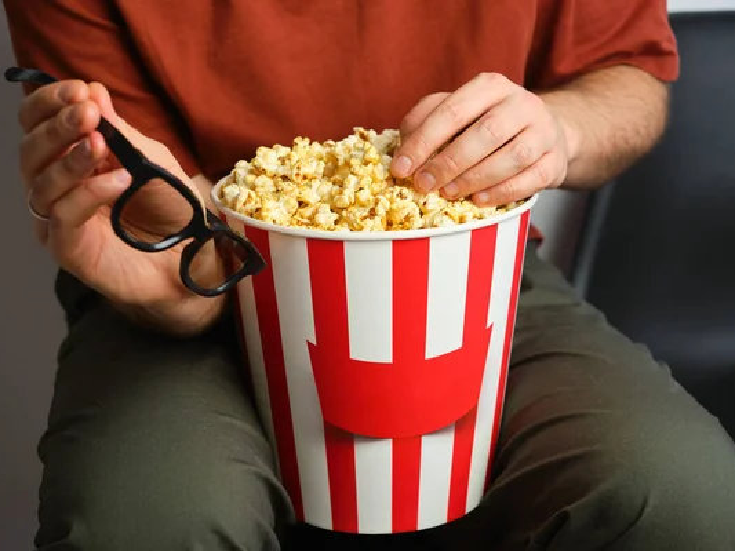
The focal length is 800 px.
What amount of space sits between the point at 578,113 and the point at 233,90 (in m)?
0.39

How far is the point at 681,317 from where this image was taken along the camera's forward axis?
3.81 feet

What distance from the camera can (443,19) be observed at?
0.89m

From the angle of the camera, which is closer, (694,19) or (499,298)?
(499,298)

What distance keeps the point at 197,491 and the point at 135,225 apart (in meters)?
0.24

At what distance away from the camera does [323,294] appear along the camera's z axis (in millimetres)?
642

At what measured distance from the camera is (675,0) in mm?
1202

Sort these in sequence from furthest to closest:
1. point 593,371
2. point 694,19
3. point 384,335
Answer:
1. point 694,19
2. point 593,371
3. point 384,335

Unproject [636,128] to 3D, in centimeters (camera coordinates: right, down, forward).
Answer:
(33, -18, 99)

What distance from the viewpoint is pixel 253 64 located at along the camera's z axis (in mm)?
849

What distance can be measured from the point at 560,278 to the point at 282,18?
0.46m

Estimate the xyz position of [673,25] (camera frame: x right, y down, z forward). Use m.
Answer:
(0.43, -0.35, 1.12)

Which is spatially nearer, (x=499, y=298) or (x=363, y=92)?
(x=499, y=298)

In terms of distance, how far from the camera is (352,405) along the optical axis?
0.68 m

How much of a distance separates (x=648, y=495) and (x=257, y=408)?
368 mm

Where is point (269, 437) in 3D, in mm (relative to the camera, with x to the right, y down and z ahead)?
(-95, 157, 778)

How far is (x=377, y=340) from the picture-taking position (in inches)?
25.8

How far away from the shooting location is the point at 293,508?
29.9 inches

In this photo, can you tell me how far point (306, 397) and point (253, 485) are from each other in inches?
3.4

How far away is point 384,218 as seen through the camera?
2.06 ft

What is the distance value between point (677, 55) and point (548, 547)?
2.32 feet

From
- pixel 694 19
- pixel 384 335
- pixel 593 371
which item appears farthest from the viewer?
pixel 694 19

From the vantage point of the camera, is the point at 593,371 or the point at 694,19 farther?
the point at 694,19
